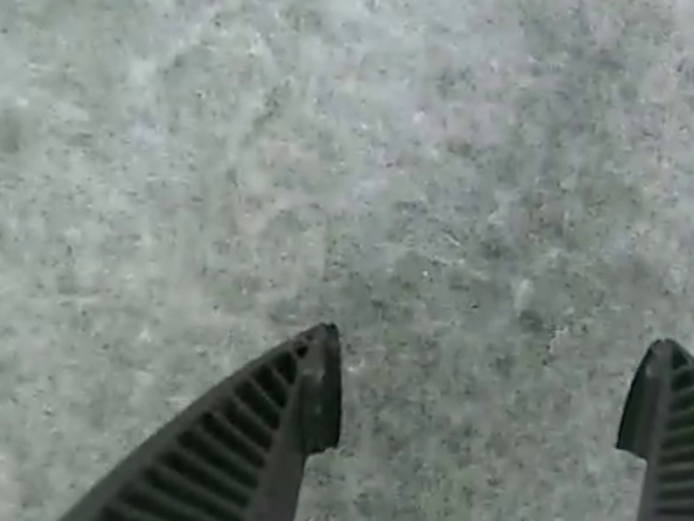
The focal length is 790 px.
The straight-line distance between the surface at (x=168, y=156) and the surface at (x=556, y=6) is 93 millimetres.
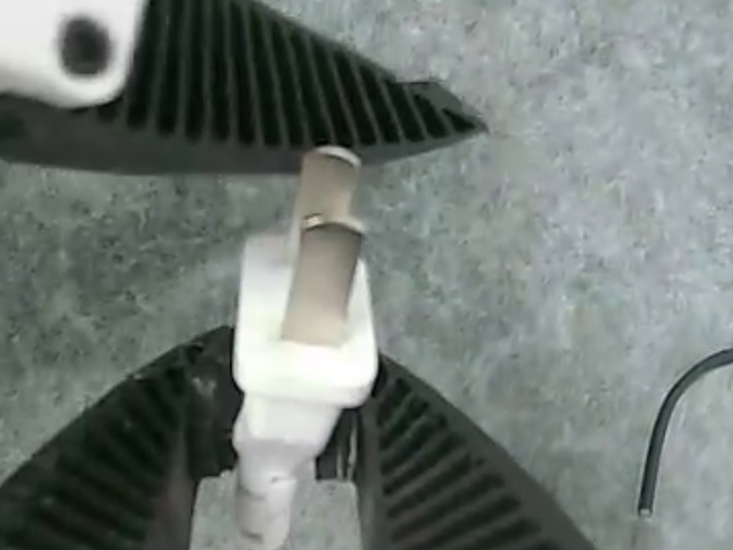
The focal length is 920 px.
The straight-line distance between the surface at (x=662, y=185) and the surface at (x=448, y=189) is 70 millimetres.
